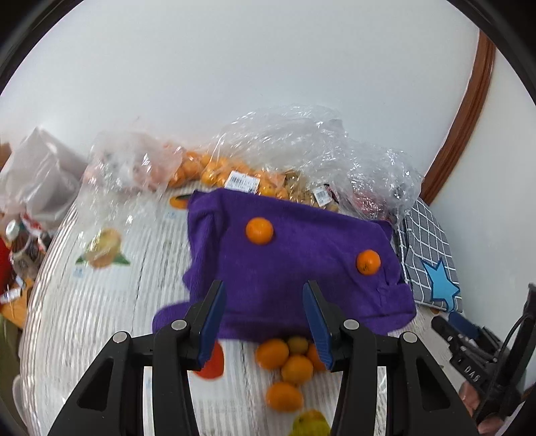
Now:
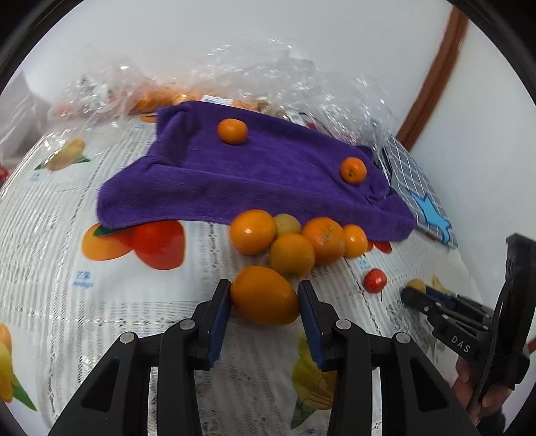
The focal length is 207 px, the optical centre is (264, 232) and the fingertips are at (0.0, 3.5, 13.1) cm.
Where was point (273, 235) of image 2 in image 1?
[287, 355]
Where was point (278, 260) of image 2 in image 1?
[288, 376]
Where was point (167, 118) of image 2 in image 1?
[197, 223]
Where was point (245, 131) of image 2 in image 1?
[271, 233]
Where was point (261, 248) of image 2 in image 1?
[278, 364]
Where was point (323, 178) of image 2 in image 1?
[339, 275]
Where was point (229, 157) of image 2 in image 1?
[257, 264]
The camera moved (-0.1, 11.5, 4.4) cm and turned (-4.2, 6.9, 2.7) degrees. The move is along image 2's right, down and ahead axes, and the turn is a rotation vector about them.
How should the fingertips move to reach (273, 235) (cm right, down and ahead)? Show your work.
Same point in image 1: (287, 355)
Lens distortion: too large to triangulate
Depth by eye ~ 15.0 cm
Right of the camera = (x - centre x) * depth / focal length = (273 - 264) * 15.0 / 207 = 0.7 cm
Down from the camera = (y - centre y) * depth / focal length = (235 - 232) * 15.0 / 207 = 0.2 cm
Offset = (right, down, depth) - fingertips = (0.7, 0.2, 15.0) - (0.0, 3.5, 13.1) = (0.7, -3.3, 1.9) cm
Between the fingers? no
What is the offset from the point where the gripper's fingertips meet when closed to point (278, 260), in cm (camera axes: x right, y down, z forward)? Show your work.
Same point in image 1: (288, 376)
Lens distortion: too large to triangulate
Depth by eye ~ 14.0 cm
Right of the camera = (x - centre x) * depth / focal length = (278 - 264) * 14.0 / 207 = 0.9 cm
Down from the camera = (y - centre y) * depth / focal length = (260 - 232) * 14.0 / 207 = 1.9 cm
Offset = (right, down, depth) - fingertips = (0.9, 1.9, 14.0) - (0.0, 3.5, 13.1) = (0.9, -1.6, 0.9) cm
Between the fingers? maybe
